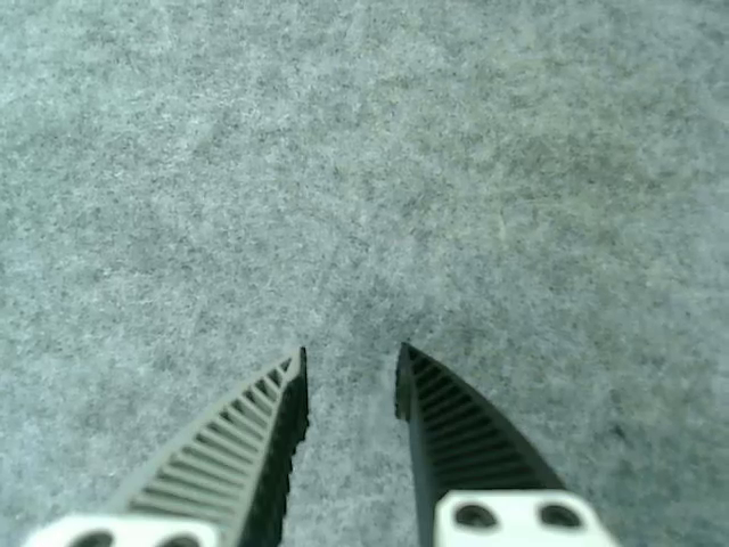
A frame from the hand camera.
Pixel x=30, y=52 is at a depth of 17.8 cm.
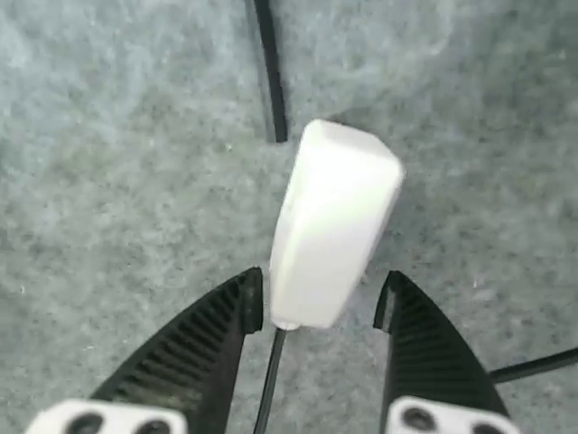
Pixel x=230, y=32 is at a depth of 10.3 cm.
